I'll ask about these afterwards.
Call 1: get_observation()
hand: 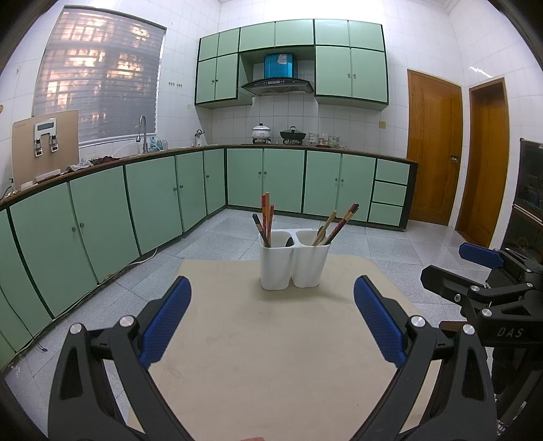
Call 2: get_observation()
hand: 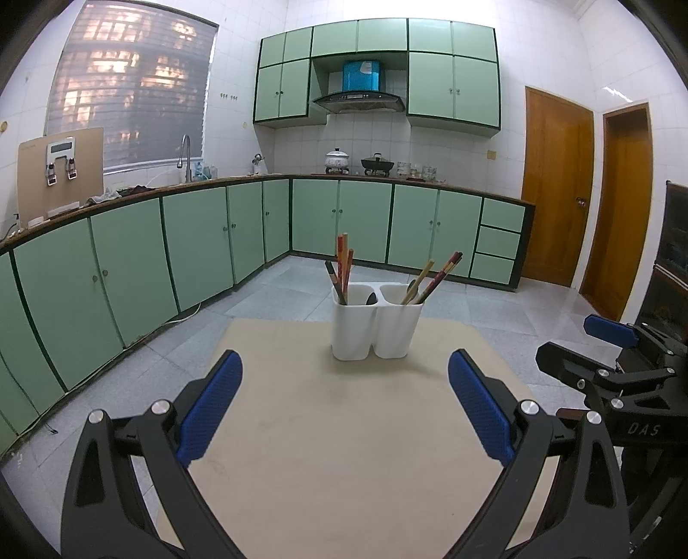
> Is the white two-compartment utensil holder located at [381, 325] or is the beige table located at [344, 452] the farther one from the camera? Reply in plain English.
Probably the white two-compartment utensil holder.
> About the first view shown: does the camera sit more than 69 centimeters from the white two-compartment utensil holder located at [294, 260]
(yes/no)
No
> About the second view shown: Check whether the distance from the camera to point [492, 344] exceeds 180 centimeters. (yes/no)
No
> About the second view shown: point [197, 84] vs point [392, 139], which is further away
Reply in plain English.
Point [392, 139] is further.
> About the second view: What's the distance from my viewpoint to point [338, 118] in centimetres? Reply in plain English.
The camera is 241.8 centimeters from point [338, 118].
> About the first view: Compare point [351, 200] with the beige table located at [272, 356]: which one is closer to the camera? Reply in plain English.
The closer one is the beige table located at [272, 356].
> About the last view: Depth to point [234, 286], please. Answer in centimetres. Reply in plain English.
Its depth is about 185.9 centimeters.
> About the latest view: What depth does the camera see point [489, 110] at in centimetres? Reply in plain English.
Roughly 155.8 centimeters from the viewpoint.
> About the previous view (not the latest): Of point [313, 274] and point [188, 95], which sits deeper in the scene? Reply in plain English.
Point [188, 95], by depth.
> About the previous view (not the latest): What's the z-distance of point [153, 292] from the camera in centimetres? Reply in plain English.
107.9 centimeters or so.
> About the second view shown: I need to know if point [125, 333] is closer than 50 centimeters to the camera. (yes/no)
No
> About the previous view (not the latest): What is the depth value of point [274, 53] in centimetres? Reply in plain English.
That's 190.3 centimeters.
